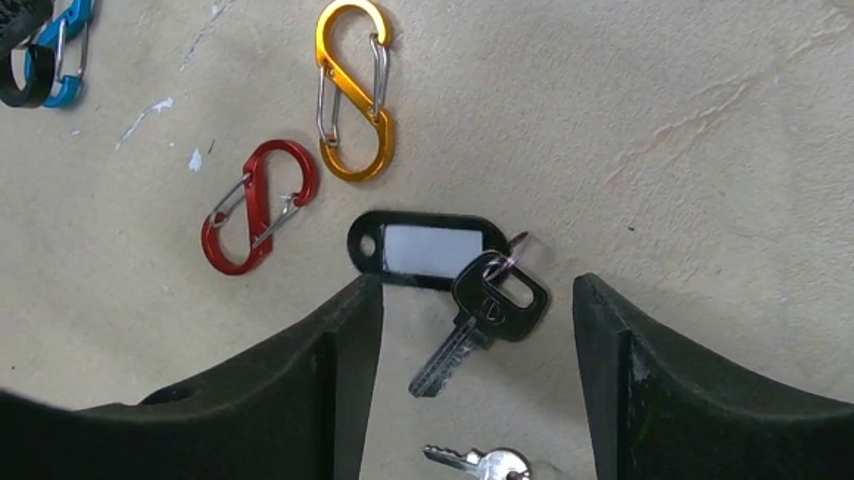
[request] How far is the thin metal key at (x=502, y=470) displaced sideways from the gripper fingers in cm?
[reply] 0.7 cm to the right
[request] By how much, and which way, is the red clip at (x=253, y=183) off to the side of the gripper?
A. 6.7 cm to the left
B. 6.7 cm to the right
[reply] A
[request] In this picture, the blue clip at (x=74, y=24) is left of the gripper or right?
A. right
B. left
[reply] B
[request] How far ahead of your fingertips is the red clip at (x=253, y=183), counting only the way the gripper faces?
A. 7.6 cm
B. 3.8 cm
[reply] B
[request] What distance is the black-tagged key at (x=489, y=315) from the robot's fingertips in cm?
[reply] 1.5 cm
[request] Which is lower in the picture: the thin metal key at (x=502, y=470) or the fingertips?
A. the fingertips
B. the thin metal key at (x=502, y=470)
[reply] B
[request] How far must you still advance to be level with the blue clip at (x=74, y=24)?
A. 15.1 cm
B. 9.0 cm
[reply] B
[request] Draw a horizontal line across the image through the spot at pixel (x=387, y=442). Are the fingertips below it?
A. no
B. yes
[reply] A
